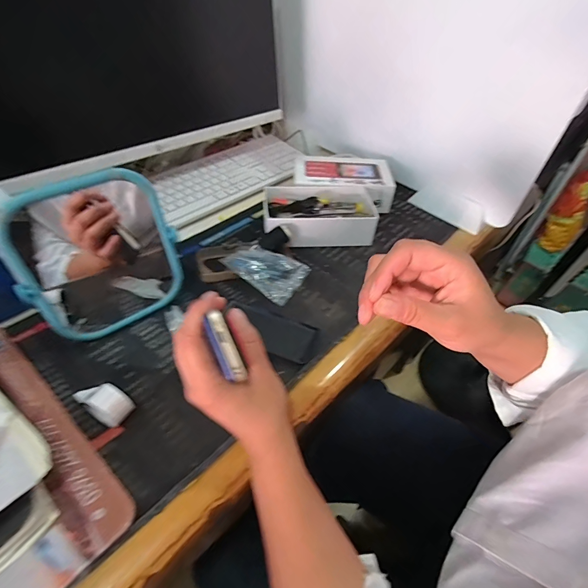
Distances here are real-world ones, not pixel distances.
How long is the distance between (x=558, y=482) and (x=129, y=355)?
1.339ft

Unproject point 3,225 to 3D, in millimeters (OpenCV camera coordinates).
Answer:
(-252, -59, 301)

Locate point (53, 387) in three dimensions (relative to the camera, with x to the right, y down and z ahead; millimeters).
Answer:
(-250, 97, 361)

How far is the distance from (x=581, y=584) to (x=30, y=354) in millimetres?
507

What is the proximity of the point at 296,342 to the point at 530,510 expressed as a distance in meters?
0.251

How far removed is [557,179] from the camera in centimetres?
130.2

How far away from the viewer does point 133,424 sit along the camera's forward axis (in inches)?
13.42

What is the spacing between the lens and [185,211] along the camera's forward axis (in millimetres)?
567

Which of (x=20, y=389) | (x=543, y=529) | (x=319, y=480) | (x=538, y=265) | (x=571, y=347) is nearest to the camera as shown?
(x=543, y=529)

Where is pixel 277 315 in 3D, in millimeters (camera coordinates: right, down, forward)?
(-20, 27, 437)

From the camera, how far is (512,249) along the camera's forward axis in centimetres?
149.6

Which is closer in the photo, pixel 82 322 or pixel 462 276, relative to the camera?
pixel 462 276

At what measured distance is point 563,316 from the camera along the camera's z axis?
33.3cm

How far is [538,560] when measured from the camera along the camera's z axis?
22.1 centimetres

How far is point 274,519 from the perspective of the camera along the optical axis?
0.282 m

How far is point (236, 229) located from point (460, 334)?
1.364 feet

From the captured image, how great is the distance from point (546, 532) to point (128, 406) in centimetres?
34.2

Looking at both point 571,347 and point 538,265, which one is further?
point 538,265

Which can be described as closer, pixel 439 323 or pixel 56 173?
pixel 439 323

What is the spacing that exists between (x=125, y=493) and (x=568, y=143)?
5.146ft

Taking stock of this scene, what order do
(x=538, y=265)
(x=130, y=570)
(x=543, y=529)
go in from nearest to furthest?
(x=543, y=529) → (x=130, y=570) → (x=538, y=265)

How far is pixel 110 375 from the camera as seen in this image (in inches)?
14.88

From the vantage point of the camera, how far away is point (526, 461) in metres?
0.274
